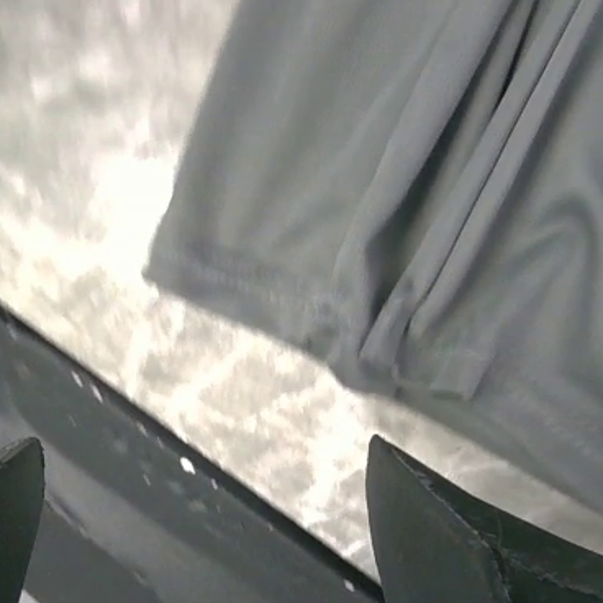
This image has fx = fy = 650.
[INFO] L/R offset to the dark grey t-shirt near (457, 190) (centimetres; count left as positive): -7.6
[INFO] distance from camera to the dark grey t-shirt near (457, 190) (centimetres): 19.6
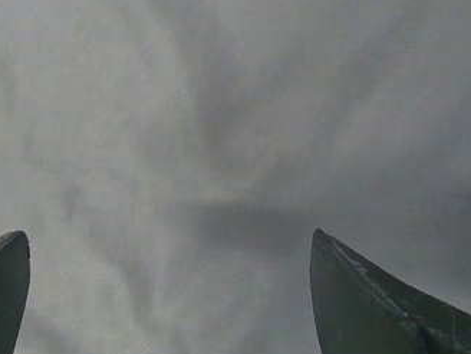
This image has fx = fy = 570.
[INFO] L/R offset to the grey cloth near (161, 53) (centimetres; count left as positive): +0.3
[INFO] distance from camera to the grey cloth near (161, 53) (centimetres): 18.8
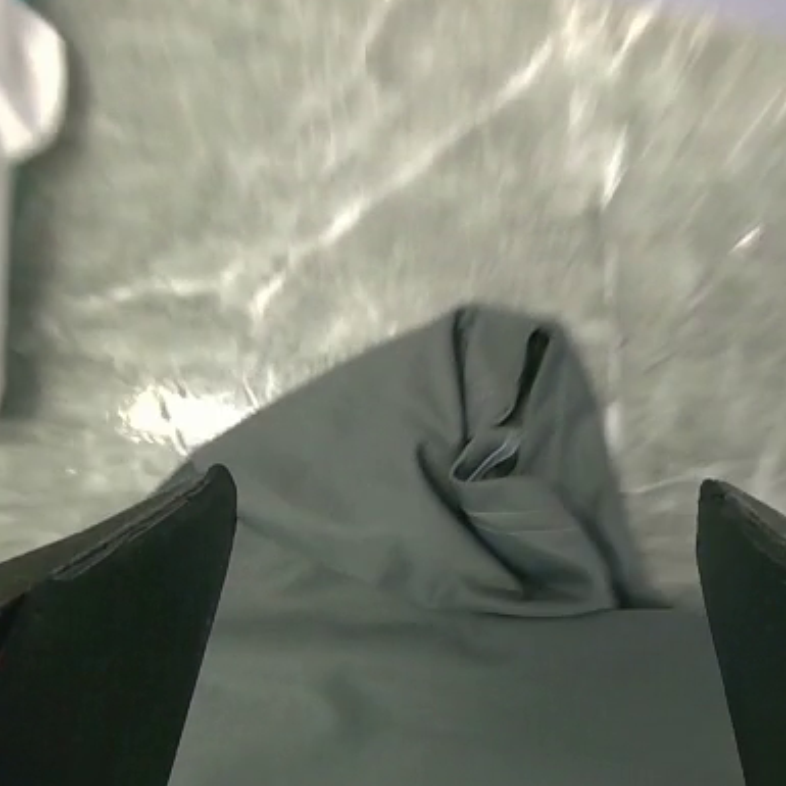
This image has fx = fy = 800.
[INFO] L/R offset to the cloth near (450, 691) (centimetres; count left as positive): +1.1
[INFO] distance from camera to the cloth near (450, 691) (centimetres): 29.3
